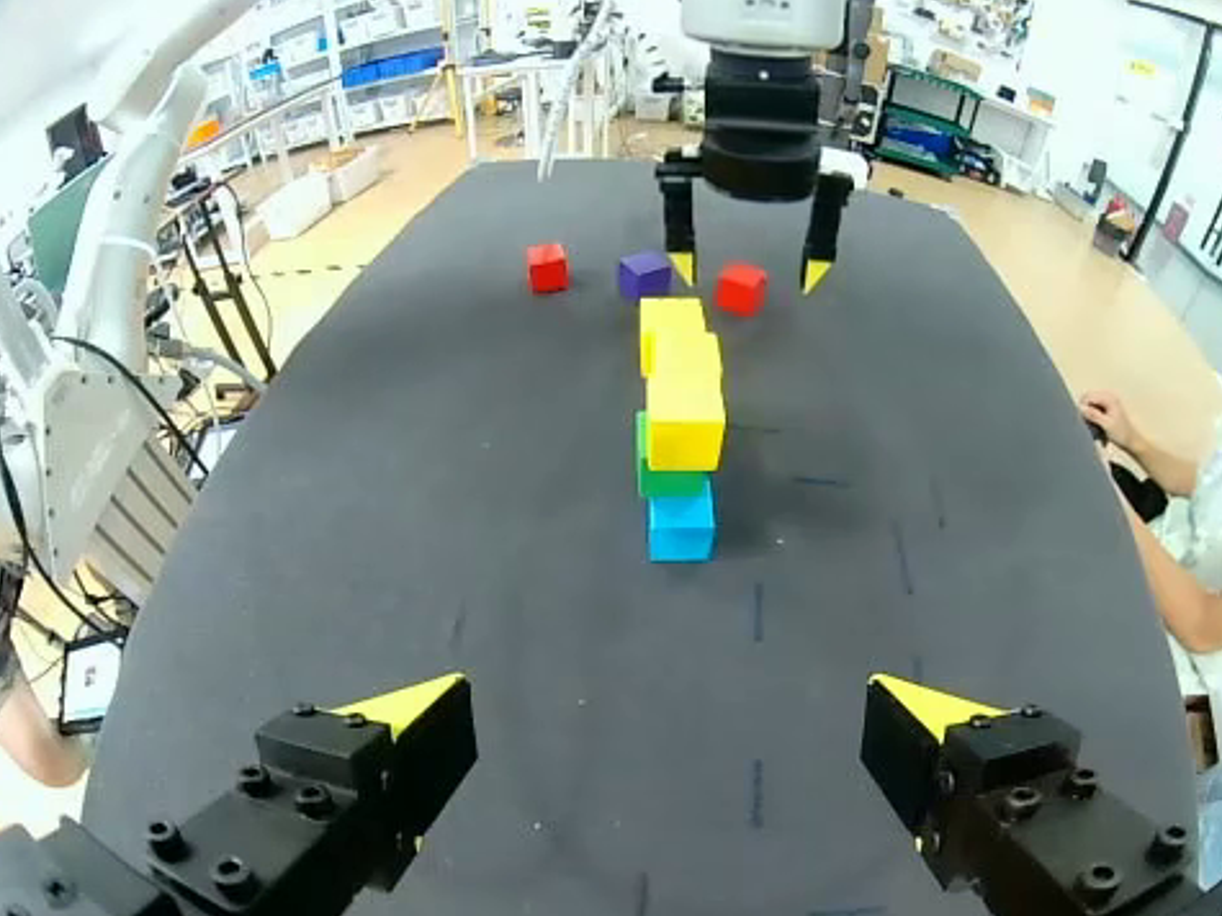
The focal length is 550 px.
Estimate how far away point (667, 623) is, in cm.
25.3
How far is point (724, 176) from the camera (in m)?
0.265
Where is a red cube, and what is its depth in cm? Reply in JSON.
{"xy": [549, 261], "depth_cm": 40.0}
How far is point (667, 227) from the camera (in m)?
0.361
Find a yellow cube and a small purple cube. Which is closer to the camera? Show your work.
Yellow cube: at (685, 407), depth ~ 21.6 cm
Small purple cube: at (647, 274), depth ~ 38.9 cm
Compare the depths: 21.6 < 38.9
Closer: yellow cube
